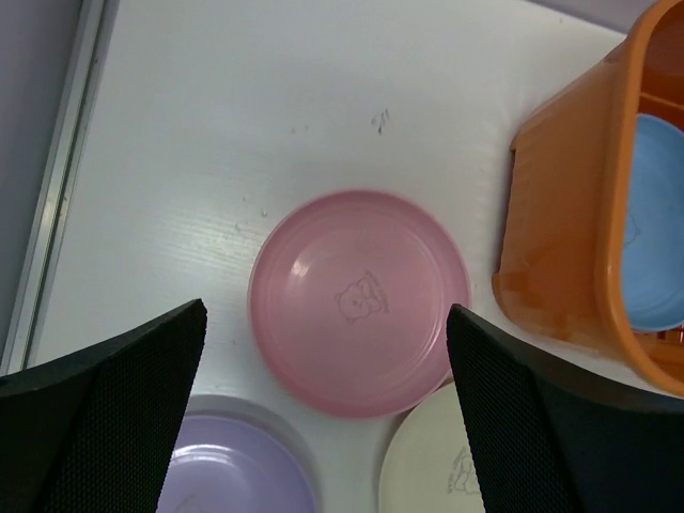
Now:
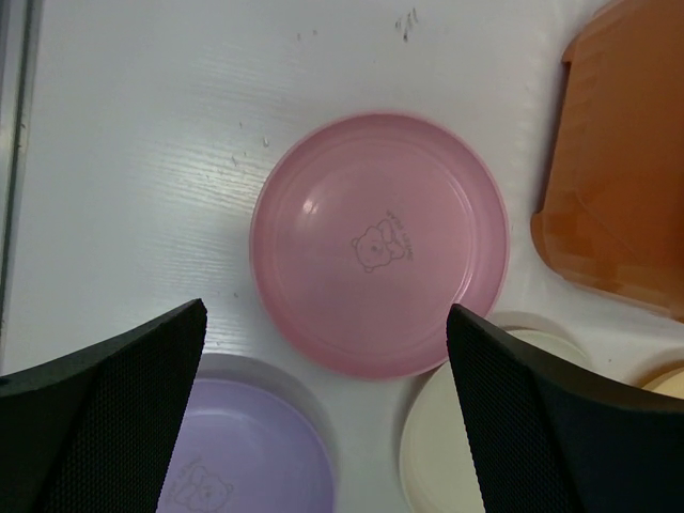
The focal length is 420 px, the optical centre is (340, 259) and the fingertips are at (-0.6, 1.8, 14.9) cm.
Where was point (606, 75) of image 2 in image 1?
[537, 161]
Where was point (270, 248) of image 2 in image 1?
[265, 301]
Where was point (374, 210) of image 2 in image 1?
[355, 269]
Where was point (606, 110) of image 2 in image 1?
[538, 189]
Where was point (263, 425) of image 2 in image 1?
[253, 461]
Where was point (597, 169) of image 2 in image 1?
[536, 235]
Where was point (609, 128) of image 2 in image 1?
[541, 203]
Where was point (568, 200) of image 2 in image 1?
[519, 261]
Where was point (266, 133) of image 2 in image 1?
[265, 205]
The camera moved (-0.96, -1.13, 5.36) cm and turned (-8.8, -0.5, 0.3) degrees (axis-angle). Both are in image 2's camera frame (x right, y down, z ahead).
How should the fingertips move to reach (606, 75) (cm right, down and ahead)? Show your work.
Same point in image 1: (537, 161)
Lens distortion: small
Corrected for the turn = (537, 161) rotated by (8.8, 0.5, -0.3) degrees = (551, 88)
Shift in x = 551 - 606 = -55 px
Pixels from centre = 551 - 340 = 211 px
Depth = (focal length · move right - pixels from centre · move ahead) / shift = (420 · (-0.96) - 211 · 5.36) / (-55) = (-403.2 - 1130.96) / (-55) = -1534.16 / (-55) = 27.9 cm
Right of the camera ≈ 18.0 cm
Down from the camera ≈ -12.4 cm
From the fingertips = (right, down, depth) - fingertips = (18.0, -12.4, 27.9) - (-0.6, 1.8, 14.9) = (18.6, -14.2, 13.0) cm
Between the fingers? no
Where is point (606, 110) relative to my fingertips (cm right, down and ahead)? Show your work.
Same point in image 1: (538, 189)
Lens distortion: small
Corrected for the turn = (538, 189) rotated by (8.8, 0.5, -0.3) degrees = (550, 119)
Shift in x = 550 - 606 = -56 px
Pixels from centre = 550 - 340 = 210 px
Depth = (focal length · move right - pixels from centre · move ahead) / shift = (420 · (-0.96) - 210 · 5.36) / (-56) = (-403.2 - 1125.6) / (-56) = -1528.8 / (-56) = 27.3 cm
Right of the camera ≈ 17.6 cm
Down from the camera ≈ -9.8 cm
From the fingertips = (right, down, depth) - fingertips = (17.6, -9.8, 27.3) - (-0.6, 1.8, 14.9) = (18.2, -11.6, 12.4) cm
Between the fingers? no
